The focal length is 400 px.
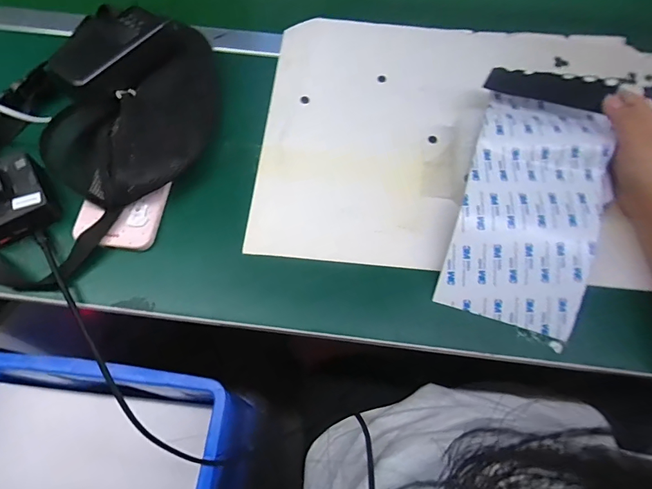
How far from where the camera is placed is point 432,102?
49.4 centimetres

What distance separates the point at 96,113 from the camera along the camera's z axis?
450 millimetres

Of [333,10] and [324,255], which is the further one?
[333,10]

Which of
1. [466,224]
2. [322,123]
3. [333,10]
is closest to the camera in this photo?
[466,224]

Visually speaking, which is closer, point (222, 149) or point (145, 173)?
point (145, 173)

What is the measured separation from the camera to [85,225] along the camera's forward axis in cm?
39.7

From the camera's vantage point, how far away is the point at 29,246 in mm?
399

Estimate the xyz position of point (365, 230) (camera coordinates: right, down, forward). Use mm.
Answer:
(40, -15, 419)

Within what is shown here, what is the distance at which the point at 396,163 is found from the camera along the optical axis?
454 millimetres

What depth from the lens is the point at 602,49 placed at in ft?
1.837

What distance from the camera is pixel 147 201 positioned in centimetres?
41.1

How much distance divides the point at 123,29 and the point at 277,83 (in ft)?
0.598

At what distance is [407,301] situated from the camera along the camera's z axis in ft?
1.282

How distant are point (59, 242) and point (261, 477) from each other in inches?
22.90

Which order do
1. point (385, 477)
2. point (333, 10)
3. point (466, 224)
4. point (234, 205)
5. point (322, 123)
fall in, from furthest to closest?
1. point (333, 10)
2. point (322, 123)
3. point (234, 205)
4. point (466, 224)
5. point (385, 477)

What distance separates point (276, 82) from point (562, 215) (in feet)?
1.155

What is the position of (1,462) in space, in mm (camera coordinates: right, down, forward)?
(-480, 323, 585)

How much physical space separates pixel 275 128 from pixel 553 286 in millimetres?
333

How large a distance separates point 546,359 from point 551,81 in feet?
1.012

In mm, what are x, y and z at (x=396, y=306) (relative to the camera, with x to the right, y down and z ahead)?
(67, 60, 391)

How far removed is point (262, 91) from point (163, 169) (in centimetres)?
17.2

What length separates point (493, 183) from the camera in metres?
0.399

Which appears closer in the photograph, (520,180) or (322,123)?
(520,180)
